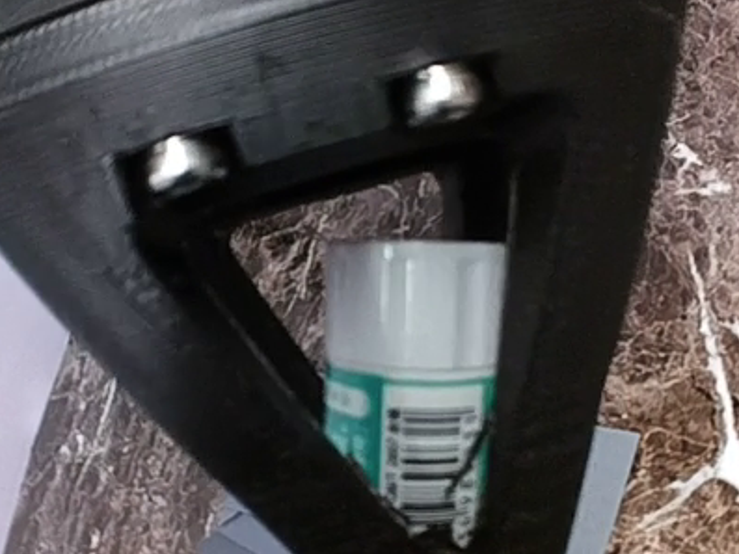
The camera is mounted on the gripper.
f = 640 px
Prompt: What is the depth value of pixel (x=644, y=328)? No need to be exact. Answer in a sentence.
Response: The depth is 263mm.

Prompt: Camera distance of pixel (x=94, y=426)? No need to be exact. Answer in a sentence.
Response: It's roughly 499mm from the lens.

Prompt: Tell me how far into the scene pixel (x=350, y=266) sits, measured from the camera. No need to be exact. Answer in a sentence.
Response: I'd say 64mm.

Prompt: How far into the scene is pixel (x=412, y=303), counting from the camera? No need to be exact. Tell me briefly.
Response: Somewhere near 62mm.

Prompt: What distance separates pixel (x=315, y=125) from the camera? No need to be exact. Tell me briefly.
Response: Around 46mm.

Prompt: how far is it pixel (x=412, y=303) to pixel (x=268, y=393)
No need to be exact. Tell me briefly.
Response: ~17mm

